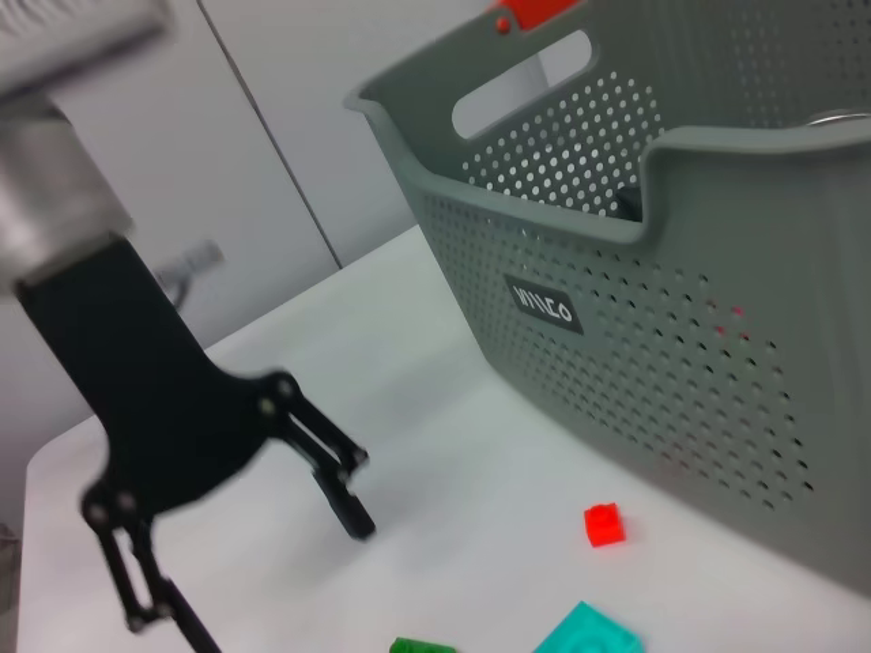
What's the z-distance of the teal block at (585, 631) from the camera?
1) 21 centimeters
2) 86 centimeters
3) 33 centimeters
4) 54 centimeters
Answer: 3) 33 centimeters
Pick the farther one: the small red block at (603, 523) or the grey-green storage bin at (694, 339).
1) the small red block
2) the grey-green storage bin
Answer: 1) the small red block
